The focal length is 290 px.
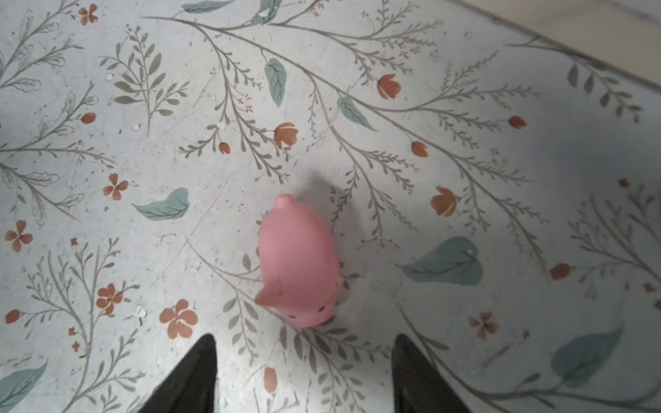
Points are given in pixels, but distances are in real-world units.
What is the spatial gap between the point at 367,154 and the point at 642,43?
0.086 m

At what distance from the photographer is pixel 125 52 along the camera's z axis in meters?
0.141

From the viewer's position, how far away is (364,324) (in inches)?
5.21

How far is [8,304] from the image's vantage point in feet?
0.437

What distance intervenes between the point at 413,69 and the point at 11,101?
211 mm

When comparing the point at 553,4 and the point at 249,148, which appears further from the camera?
the point at 249,148

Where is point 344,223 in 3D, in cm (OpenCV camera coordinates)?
(0.5, 0.7, 13.5)

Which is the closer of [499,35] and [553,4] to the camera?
[553,4]

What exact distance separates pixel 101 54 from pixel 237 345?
0.511 feet

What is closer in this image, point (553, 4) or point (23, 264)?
point (553, 4)

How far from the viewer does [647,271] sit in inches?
5.24

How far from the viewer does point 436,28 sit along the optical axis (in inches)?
5.51

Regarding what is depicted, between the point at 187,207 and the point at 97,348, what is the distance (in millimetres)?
73

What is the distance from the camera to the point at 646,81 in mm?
138

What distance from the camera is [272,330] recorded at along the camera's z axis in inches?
5.20

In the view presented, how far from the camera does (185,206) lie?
5.34 inches

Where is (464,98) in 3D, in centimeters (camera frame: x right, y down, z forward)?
(6.1, -4.7, 13.8)

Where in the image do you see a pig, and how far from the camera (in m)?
[300, 264], 0.109 m
